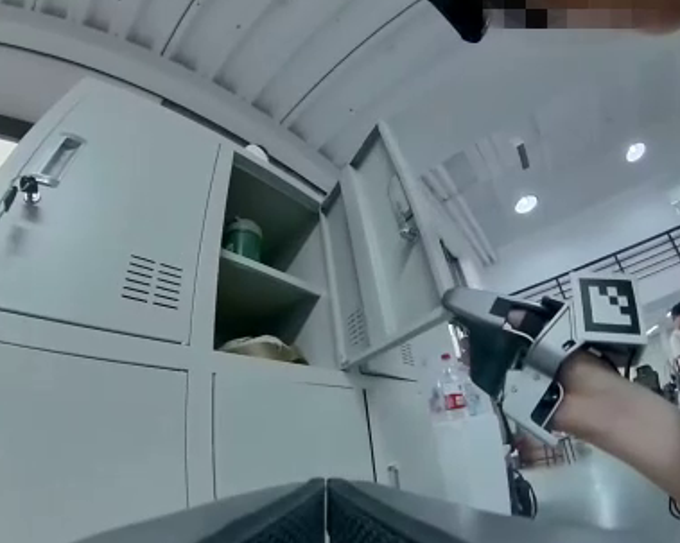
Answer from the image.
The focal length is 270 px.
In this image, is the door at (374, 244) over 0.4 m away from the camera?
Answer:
Yep
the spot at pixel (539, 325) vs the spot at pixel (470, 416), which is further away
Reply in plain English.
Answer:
Of the spot at pixel (539, 325) and the spot at pixel (470, 416), the one farther from the camera is the spot at pixel (470, 416).
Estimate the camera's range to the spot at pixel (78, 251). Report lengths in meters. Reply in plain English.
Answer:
As far as I can tell, the spot at pixel (78, 251) is 0.232 m from the camera.
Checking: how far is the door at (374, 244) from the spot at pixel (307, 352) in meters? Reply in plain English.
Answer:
The vector from the door at (374, 244) to the spot at pixel (307, 352) has a length of 0.264 m.
